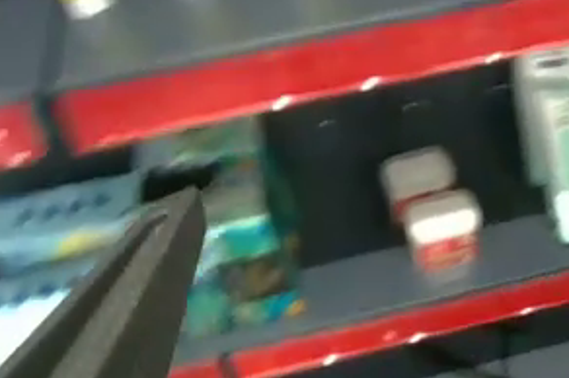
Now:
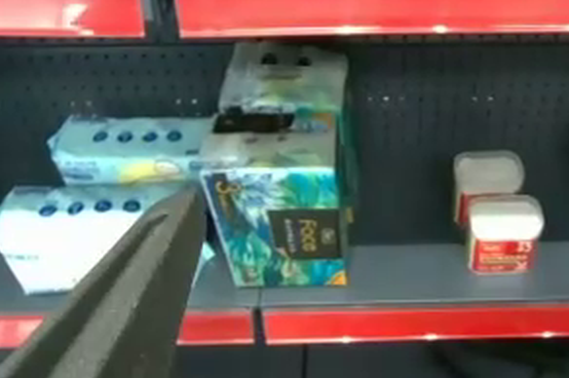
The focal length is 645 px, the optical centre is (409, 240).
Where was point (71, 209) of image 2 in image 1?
[15, 299]
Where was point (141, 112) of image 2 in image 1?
[63, 177]
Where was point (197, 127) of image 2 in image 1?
[124, 186]
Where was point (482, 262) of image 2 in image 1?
[429, 261]
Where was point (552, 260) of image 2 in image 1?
[495, 243]
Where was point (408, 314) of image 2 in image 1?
[369, 328]
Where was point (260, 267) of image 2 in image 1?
[218, 316]
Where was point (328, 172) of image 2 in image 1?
[262, 218]
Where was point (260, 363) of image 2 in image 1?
out of view
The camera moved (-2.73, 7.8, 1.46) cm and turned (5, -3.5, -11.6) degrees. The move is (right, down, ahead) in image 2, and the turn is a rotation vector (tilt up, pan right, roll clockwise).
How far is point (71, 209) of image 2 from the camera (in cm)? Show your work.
Match in image 1: (15, 299)
Lens distortion: small
Corrected for the turn = (15, 299) rotated by (-5, 3.5, 11.6) degrees = (56, 278)
Shift in y = 278 - 209 = 69 px
Pixels from centre = 278 - 240 = 38 px
Depth = (focal length · move down - pixels from centre · move ahead) / shift = (645 · 7.8 - 38 · 1.46) / 69 = (5031 - 55.48) / 69 = 4975.52 / 69 = 72.1 cm
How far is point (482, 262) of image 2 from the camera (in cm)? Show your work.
Match in image 1: (429, 261)
Lens distortion: small
Corrected for the turn = (429, 261) rotated by (-5, 3.5, 11.6) degrees = (458, 325)
Shift in y = 325 - 262 = 63 px
Pixels from centre = 325 - 240 = 85 px
Depth = (focal length · move down - pixels from centre · move ahead) / shift = (645 · 7.8 - 85 · 1.46) / 63 = (5031 - 124.1) / 63 = 4906.9 / 63 = 77.9 cm
